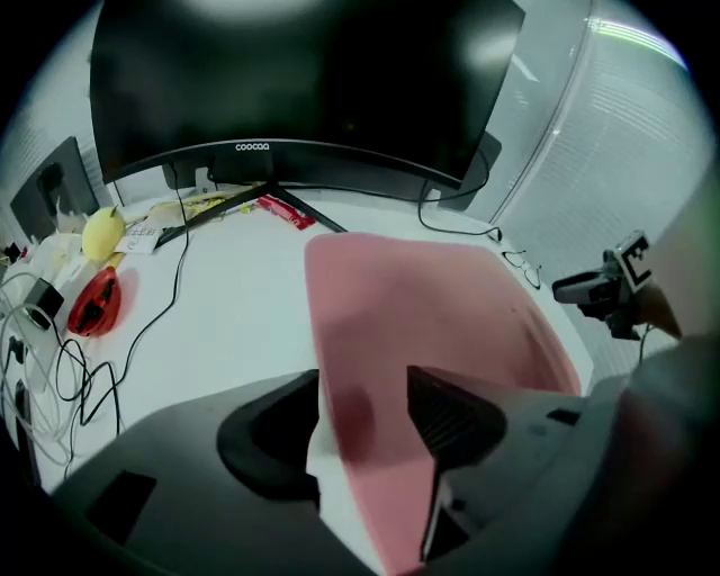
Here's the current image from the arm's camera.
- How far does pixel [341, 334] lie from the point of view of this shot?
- Looks like 159 millimetres.
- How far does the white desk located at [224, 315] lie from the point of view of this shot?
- Looks like 138 millimetres.
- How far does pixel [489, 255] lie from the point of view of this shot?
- Looks like 356 millimetres.
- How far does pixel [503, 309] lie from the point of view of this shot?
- Looks like 244 millimetres.
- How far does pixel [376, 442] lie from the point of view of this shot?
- Looks like 107 millimetres.
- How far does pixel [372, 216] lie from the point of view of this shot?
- Looks like 314 millimetres.
